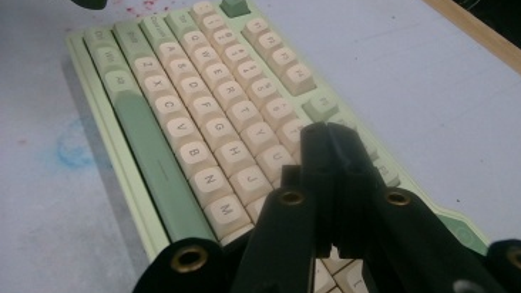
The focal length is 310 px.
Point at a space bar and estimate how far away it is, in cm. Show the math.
Location: (178, 209)
Edge pixels: (144, 178), (175, 162)
Span in the image = √((175 - 144)² + (178 - 162)²) = 35 px
Real span ≈ 1.7 cm
Depth = focal length × real span / span in the image = 310 × 1.7 / 35 = 15.1 cm
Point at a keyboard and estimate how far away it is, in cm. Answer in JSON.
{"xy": [207, 93], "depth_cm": 19.6}
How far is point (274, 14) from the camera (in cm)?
31.4
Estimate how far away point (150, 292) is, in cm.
5.2
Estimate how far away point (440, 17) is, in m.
0.383
